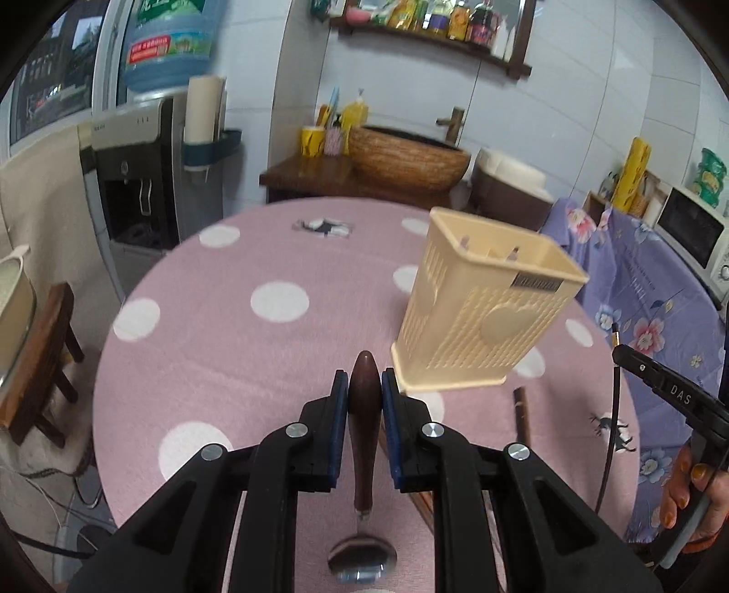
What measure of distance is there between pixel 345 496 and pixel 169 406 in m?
0.170

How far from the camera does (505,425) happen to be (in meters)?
0.244

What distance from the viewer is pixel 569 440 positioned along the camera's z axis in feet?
0.760

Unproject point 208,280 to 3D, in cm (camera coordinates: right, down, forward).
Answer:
(-20.4, -3.3, 32.2)

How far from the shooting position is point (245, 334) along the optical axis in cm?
27.4

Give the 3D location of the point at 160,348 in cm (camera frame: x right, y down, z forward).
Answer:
(-21.5, 4.4, 23.4)

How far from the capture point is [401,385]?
26.3cm

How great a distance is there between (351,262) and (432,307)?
0.226 metres

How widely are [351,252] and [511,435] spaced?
0.336 meters

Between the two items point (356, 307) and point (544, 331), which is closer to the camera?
point (544, 331)

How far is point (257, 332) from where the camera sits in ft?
0.916

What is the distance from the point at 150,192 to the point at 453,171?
2.668 feet

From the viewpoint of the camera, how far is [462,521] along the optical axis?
44 millimetres

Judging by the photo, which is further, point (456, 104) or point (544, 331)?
point (456, 104)

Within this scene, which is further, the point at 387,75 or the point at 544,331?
the point at 387,75

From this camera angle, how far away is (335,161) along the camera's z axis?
33.66 inches

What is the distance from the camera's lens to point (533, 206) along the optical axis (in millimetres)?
603

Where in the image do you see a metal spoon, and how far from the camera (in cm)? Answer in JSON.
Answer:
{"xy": [362, 410], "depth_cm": 10.9}
